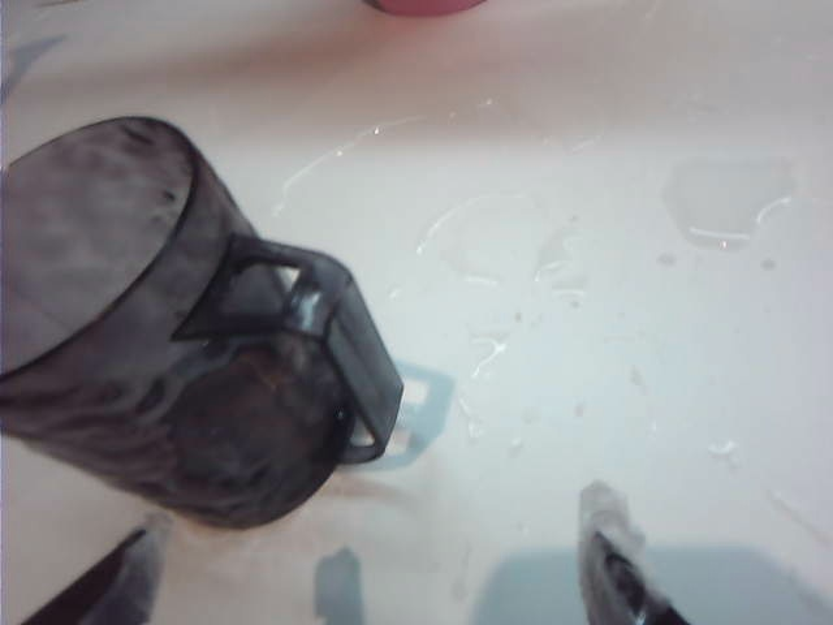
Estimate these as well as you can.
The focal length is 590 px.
**I need to center on the cup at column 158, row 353. Shift left or right? Reply in plain English.**
For the cup, it's left.

**Estimate the vertical offset, in the gripper's own frame, from the end-effector axis to the cup. No need to be exact. Reply in plain English.**
Move 1 centimeter up.

**What advance is still needed to bring the fingertips level with the cup? No need to be exact. Reply in plain English.**
Looks like 4 centimeters.

